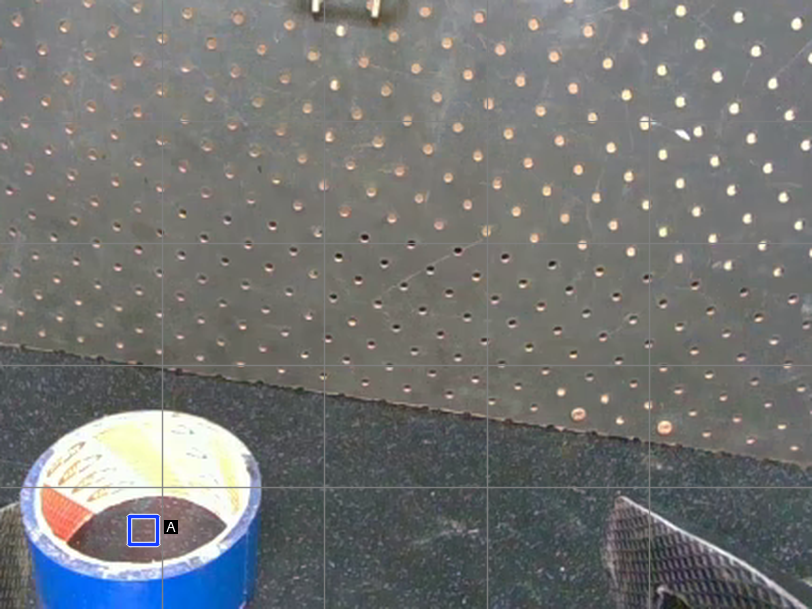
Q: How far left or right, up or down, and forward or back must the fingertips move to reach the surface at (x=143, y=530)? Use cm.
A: 8.3 cm left, 14.5 cm down, 12.8 cm forward
